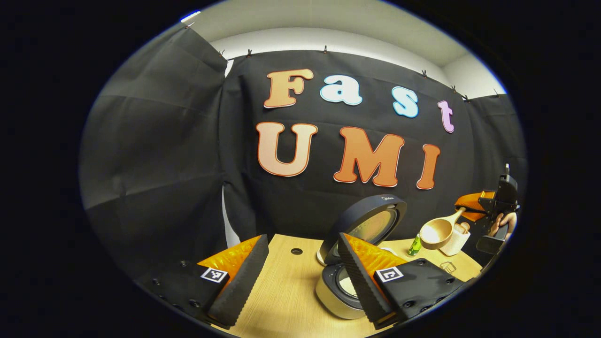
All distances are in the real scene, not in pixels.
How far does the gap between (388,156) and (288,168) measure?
544 mm

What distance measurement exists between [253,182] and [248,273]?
860mm

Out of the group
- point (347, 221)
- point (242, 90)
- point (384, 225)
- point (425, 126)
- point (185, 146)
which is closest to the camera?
point (347, 221)

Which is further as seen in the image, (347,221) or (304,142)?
(304,142)

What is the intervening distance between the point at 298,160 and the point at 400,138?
58.6cm

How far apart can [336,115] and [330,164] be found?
29.3 centimetres

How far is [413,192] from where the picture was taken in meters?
0.70

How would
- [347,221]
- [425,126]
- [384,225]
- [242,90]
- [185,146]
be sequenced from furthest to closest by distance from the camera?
1. [242,90]
2. [425,126]
3. [185,146]
4. [384,225]
5. [347,221]

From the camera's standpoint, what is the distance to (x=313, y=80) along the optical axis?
72.6 cm

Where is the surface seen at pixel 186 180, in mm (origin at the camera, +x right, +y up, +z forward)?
(-547, -44, 567)

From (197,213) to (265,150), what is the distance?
21.72 inches

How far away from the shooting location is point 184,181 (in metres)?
0.55

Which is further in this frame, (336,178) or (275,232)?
(275,232)

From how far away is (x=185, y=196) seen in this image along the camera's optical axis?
1.803 ft

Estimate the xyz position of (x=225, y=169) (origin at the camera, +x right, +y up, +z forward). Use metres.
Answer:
(-0.480, 0.019, 0.866)

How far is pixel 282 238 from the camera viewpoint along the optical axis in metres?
0.78

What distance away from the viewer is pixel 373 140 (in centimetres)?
70.2

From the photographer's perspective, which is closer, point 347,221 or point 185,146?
point 347,221

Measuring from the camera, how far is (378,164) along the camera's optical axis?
716 mm

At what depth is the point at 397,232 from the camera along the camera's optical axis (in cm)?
74.4

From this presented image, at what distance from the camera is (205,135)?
700 mm

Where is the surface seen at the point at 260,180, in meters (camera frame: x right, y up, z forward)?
(-0.243, -0.055, 0.872)

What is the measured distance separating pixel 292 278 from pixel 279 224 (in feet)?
1.59
